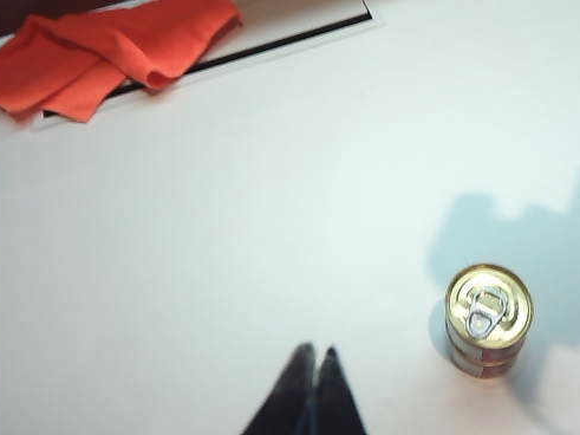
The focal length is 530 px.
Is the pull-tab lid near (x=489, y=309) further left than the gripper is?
no
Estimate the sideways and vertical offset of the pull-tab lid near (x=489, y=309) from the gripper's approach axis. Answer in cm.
right: 8.2 cm and down: 17.0 cm
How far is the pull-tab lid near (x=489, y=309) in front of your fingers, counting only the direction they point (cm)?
18.4 cm
